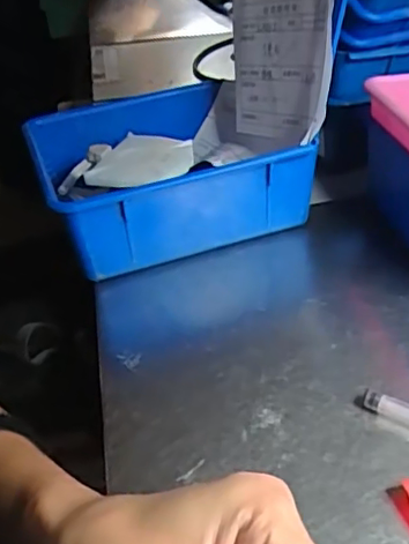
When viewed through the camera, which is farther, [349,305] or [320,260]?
[320,260]

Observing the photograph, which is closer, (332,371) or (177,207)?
(332,371)

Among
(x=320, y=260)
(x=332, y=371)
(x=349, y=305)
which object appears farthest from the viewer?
(x=320, y=260)

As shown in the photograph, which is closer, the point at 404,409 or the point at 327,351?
the point at 404,409

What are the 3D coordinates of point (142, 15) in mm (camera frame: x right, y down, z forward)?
(-109, -450, 1142)

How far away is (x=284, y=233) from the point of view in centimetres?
44.8

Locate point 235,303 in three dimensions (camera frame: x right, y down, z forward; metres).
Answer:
(0.018, 0.019, 0.394)

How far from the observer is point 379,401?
1.029 ft

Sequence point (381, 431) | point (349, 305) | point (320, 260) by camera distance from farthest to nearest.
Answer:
point (320, 260)
point (349, 305)
point (381, 431)

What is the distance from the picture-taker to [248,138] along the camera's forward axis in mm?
480

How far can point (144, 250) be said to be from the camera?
0.416m

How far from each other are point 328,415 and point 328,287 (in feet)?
0.335

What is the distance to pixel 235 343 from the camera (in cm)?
36.1

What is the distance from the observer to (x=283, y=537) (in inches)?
7.47

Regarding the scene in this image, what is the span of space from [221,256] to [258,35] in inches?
6.12

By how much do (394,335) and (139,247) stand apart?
0.531 feet

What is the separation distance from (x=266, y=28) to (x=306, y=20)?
43mm

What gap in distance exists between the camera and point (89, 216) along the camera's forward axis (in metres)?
0.379

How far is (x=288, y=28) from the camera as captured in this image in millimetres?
422

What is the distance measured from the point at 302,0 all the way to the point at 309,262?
16.1 cm

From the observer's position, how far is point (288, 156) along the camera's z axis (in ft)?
1.335

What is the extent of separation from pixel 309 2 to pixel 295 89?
0.178 ft

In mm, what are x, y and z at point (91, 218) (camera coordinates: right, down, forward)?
(-66, -31, 381)
